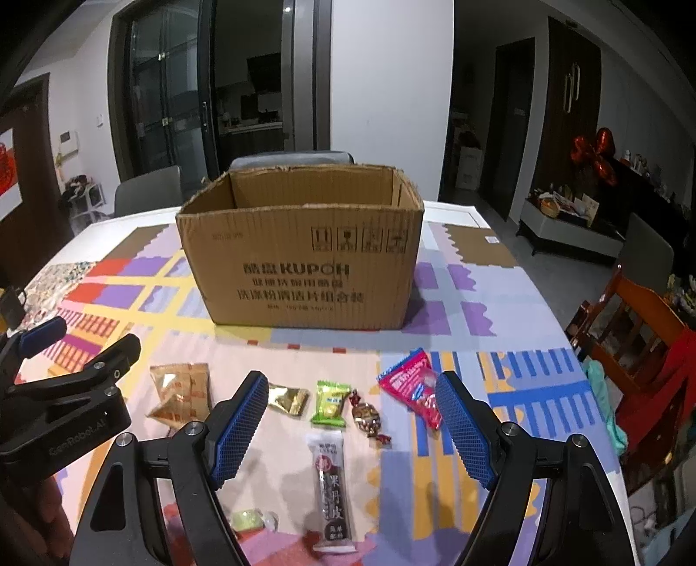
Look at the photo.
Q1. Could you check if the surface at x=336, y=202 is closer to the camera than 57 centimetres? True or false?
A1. true

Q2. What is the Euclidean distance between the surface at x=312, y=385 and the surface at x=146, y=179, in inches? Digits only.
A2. 39.4

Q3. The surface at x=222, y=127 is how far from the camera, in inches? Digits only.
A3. 108.2

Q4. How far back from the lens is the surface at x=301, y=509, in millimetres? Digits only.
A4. 160

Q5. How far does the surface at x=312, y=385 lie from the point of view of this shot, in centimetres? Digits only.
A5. 25.2

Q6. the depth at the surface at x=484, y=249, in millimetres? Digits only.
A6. 464

